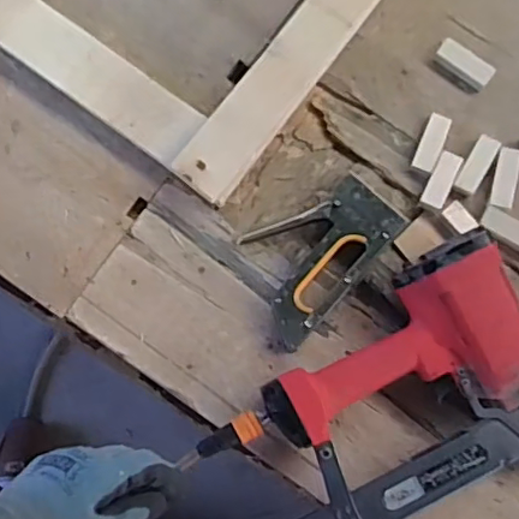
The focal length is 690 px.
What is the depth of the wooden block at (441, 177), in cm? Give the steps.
Endpoints: (454, 153), (429, 209)
True span ≈ 6.4 cm
Span in the image = √((454 - 429)² + (209 - 153)²) = 61 px
Distance = focal length · true span / span in the image = 690 · 6.4 / 61 = 72.4 cm
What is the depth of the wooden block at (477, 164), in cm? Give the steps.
Endpoints: (492, 138), (460, 193)
True span ≈ 6.7 cm
Span in the image = √((492 - 460)² + (193 - 138)²) = 64 px
Distance = focal length · true span / span in the image = 690 · 6.7 / 64 = 72.2 cm
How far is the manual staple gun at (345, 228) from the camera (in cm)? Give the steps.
Endpoints: (393, 207), (270, 340)
True span ≈ 18.7 cm
Span in the image = √((393 - 270)² + (340 - 207)²) = 181 px
Distance = focal length · true span / span in the image = 690 · 18.7 / 181 = 71.3 cm
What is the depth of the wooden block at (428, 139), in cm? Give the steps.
Endpoints: (442, 115), (421, 172)
True span ≈ 6.5 cm
Span in the image = √((442 - 421)² + (172 - 115)²) = 61 px
Distance = focal length · true span / span in the image = 690 · 6.5 / 61 = 73.5 cm
